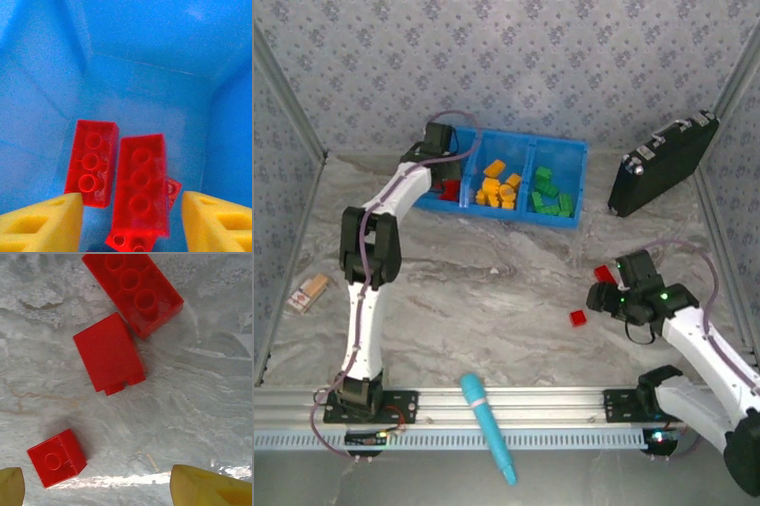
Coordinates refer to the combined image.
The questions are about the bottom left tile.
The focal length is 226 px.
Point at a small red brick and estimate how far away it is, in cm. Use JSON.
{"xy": [57, 458], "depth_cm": 16.3}
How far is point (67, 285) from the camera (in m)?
0.172
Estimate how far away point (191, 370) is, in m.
0.149
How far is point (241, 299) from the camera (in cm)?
13.7
